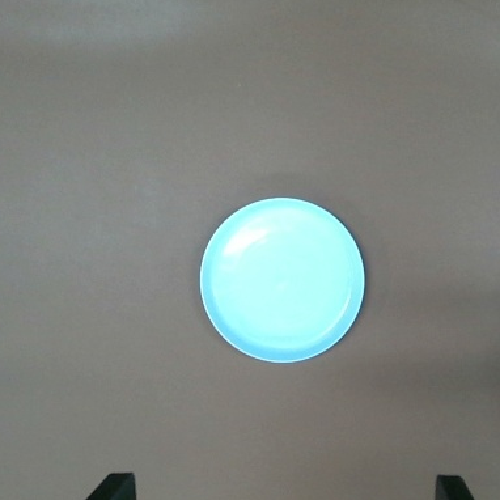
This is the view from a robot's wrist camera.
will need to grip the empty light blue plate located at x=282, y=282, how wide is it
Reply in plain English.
Around 186mm across.
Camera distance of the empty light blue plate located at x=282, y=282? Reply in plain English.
Depth: 584mm.
